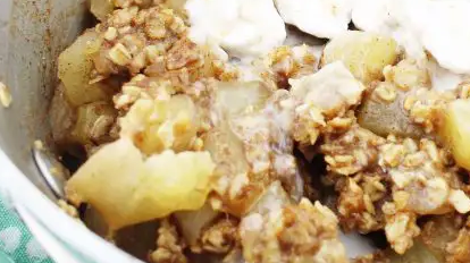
> The chunk of diced apple at [140, 183] is how far from the camera?
0.286 metres
> whats closer to the camera the surface at [298, 252] or the surface at [417, 19]
The surface at [298, 252]
> camera to the brown cinnamon oatmeal at [417, 129] distance pls
0.319 metres
